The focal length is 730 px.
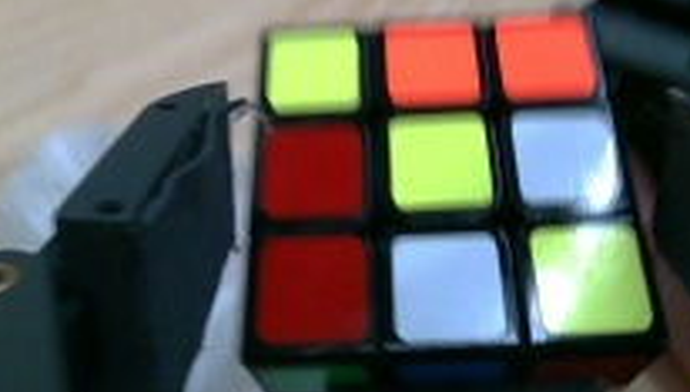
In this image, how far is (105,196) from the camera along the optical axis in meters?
0.07

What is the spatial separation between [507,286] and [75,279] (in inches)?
2.21

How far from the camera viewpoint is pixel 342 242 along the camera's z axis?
4.15 inches

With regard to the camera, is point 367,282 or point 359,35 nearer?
point 367,282

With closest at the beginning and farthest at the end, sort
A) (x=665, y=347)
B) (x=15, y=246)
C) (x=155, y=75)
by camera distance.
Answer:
(x=665, y=347), (x=15, y=246), (x=155, y=75)

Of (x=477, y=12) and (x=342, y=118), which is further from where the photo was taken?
(x=477, y=12)

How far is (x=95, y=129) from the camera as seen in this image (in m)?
0.23

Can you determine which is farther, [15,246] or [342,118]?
[15,246]

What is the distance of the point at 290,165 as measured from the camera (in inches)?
4.35

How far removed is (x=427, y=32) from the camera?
12.1cm

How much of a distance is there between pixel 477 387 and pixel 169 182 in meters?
0.05

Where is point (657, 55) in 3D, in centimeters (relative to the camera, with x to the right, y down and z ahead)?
(5.9, -2.6, 13.3)

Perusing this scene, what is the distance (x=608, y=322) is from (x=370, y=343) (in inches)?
1.26

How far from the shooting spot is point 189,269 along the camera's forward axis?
3.27 inches

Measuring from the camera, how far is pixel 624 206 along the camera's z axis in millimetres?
103

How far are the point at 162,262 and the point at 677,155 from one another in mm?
66

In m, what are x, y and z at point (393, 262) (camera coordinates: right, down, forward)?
(0.007, 0.009, 0.103)

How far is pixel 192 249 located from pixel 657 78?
0.307 feet

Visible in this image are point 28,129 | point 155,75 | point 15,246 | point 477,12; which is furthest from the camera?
point 477,12

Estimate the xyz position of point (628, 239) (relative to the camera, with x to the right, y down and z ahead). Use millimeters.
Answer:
(40, 6, 102)

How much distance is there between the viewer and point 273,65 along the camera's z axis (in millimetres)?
122

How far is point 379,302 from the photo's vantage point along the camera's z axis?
0.10 m

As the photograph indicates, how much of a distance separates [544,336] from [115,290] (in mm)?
56
